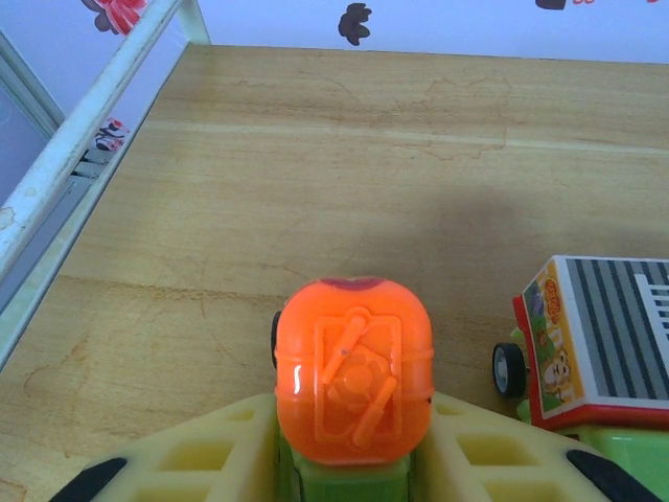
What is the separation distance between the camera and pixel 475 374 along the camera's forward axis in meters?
0.104

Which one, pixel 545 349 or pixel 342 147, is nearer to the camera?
pixel 545 349

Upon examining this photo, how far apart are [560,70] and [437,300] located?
0.400 ft

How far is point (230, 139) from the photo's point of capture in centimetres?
15.5

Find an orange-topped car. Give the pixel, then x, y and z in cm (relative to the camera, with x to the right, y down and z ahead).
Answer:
(353, 384), at (0.3, 2.0, 6.2)

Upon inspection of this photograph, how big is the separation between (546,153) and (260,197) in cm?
10.2

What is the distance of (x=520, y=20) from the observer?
0.364m

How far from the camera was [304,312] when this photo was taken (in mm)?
65

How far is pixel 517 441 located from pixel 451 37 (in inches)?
16.08

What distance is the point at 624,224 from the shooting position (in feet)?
0.414

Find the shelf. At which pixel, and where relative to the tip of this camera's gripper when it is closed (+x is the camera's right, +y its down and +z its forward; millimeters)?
(313, 158), offset (-11, -70, 54)

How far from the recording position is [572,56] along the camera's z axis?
0.380 m

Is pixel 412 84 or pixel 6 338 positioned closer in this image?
pixel 6 338

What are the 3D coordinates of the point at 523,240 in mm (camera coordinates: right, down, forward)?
(57, -4, 125)

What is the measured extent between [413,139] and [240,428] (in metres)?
0.115

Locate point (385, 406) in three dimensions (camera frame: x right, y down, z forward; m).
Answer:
(0.007, 0.024, 0.062)

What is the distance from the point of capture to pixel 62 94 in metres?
0.578

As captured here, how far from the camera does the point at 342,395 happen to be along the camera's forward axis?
62mm

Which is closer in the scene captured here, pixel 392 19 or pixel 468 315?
pixel 468 315
